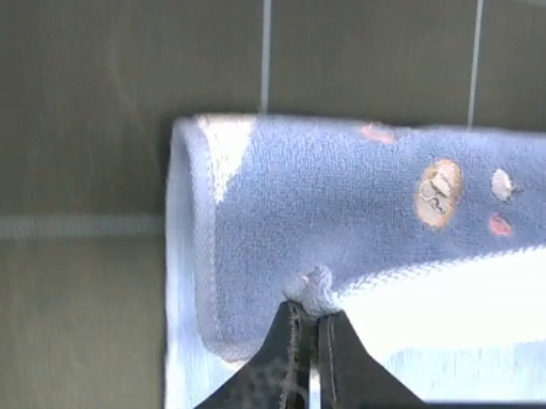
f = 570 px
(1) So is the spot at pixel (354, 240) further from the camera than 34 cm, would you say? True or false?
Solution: false
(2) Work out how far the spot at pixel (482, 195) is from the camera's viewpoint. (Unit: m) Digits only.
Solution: 0.248
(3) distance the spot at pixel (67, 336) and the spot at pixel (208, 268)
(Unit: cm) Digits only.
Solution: 6.2
